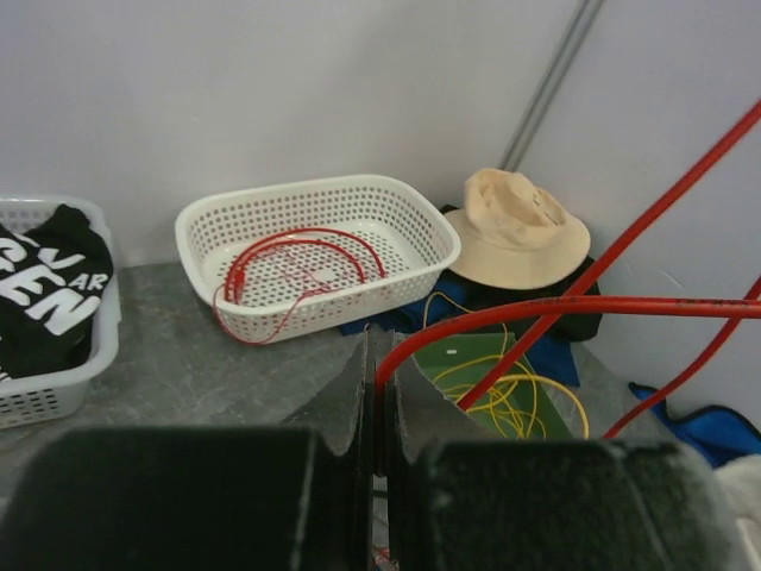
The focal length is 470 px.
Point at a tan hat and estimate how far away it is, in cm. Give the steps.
Location: (524, 243)
Endpoints: (464, 208), (569, 274)
Apparent size = √((569 − 464)² + (274 − 208)²) = 124 px
Real size ≈ 19.4 cm
Distance from the camera = focal length × real size ÷ apparent size = 470 × 19.4 ÷ 124 = 73.5 cm
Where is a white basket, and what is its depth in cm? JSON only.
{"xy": [378, 208], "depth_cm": 76.8}
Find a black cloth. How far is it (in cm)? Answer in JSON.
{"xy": [56, 268], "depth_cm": 43.9}
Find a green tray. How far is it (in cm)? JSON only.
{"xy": [456, 350], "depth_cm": 62.8}
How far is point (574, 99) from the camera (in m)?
0.798
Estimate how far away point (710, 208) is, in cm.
65.8
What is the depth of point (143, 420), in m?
0.465
